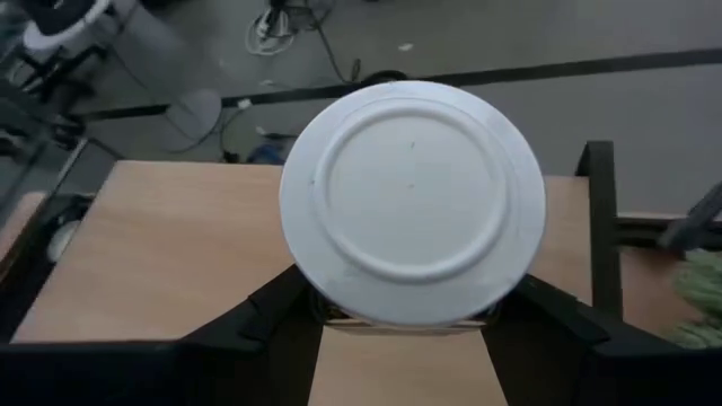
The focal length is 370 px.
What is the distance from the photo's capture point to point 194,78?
2.105 m

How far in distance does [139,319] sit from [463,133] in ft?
0.924

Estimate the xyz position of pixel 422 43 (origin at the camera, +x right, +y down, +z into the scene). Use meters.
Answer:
(0.270, -0.737, 1.667)

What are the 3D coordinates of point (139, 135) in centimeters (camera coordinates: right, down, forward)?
(-125.1, -38.2, 202.3)

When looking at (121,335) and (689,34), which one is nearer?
(121,335)

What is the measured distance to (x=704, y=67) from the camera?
4.103 ft

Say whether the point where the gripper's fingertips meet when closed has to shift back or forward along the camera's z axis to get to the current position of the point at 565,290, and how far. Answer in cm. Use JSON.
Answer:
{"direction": "forward", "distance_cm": 7.7}

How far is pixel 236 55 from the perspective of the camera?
207.4 centimetres

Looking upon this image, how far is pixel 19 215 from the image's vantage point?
0.598 meters

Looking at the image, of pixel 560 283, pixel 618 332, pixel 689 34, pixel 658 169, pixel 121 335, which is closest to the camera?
pixel 618 332

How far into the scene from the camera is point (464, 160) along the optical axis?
62mm

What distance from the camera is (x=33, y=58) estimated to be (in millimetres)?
2366

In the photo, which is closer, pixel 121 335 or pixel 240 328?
pixel 240 328

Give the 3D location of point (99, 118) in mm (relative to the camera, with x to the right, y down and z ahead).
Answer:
(-1618, -524, 2218)

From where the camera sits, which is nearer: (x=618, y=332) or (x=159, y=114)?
(x=618, y=332)

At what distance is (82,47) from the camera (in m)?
2.462

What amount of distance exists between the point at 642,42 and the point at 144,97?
8.173ft

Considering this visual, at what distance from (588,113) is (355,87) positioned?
3.076 ft

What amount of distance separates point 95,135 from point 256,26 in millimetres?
1163

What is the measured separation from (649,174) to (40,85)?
3.287 metres

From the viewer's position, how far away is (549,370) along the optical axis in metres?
0.067

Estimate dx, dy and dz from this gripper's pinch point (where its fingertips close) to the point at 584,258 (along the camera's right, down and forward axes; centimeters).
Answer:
(10.6, 1.0, 8.1)

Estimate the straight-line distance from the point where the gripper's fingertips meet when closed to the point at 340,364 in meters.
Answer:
0.123

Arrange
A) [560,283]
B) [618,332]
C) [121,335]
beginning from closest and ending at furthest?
[618,332] → [560,283] → [121,335]

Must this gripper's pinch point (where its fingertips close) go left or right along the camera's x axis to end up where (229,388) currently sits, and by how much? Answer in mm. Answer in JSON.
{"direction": "left", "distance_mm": 28}

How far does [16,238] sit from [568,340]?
75.9cm

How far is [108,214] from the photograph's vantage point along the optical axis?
12.56 inches
